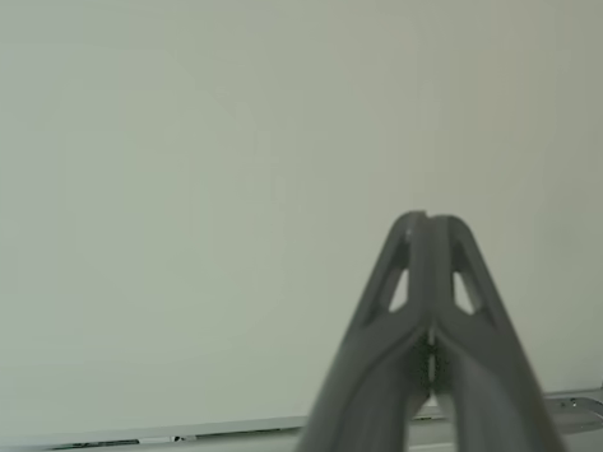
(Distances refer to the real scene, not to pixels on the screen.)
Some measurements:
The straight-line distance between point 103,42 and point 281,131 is 186 mm.
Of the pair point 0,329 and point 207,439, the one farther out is point 207,439.
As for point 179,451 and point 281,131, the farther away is point 179,451.
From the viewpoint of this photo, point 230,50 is 608 mm away.
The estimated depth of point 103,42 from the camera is 595 mm.
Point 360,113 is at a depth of 657 mm.
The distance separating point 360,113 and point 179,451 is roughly 524 mm.
